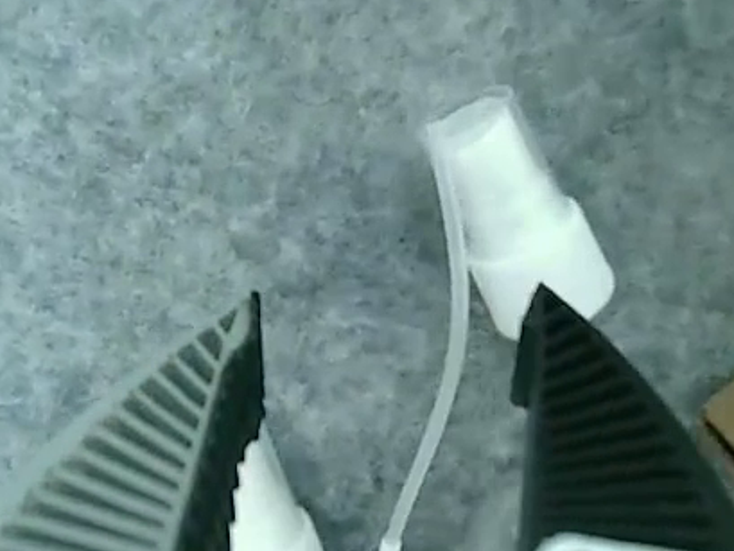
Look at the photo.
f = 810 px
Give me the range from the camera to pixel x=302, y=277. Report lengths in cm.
15.9 cm from the camera.
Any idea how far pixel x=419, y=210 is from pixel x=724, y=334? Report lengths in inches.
Roughly 2.8 in.
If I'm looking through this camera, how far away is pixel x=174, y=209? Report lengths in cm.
It's about 15.2 cm away.
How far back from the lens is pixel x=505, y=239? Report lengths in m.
Maybe 0.145 m.
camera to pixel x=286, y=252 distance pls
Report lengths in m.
Estimated at 0.157 m.
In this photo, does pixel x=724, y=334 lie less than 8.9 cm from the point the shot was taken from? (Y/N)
N
